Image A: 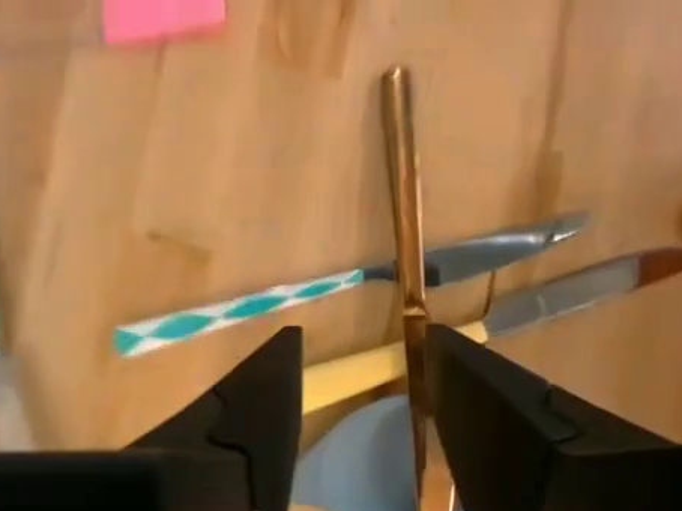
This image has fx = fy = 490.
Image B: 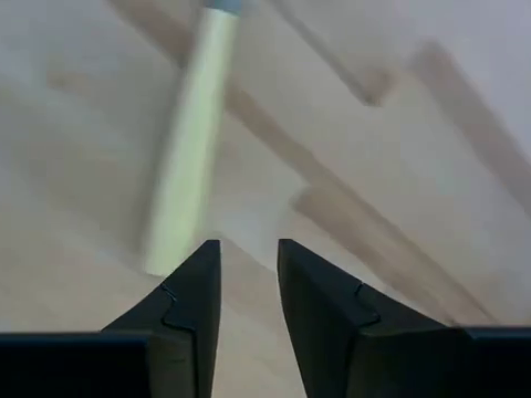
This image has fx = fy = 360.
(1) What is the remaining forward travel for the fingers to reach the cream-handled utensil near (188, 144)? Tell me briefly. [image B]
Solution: 5.6 cm in the pointing direction.
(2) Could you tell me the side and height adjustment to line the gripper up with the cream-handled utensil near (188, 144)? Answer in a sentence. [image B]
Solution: Translate 2.5 cm to the left and 2.3 cm up.
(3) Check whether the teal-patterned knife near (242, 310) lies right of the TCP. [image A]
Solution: no
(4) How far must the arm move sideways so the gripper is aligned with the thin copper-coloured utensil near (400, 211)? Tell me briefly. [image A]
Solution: Close to 2.4 cm to the right.
